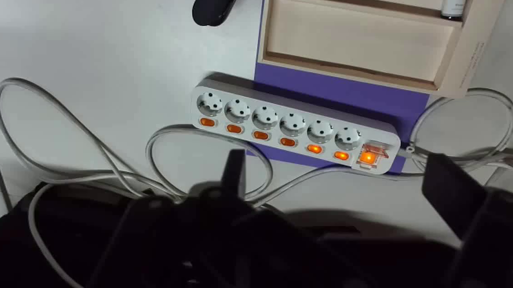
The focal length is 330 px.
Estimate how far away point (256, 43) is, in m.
0.483
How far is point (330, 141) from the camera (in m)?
0.497
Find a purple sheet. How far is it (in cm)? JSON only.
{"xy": [327, 89], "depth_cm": 50.2}
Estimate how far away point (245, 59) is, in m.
0.496
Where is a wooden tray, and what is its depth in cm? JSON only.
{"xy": [354, 40], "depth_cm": 45.9}
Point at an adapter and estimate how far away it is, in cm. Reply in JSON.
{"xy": [296, 125], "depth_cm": 51.0}
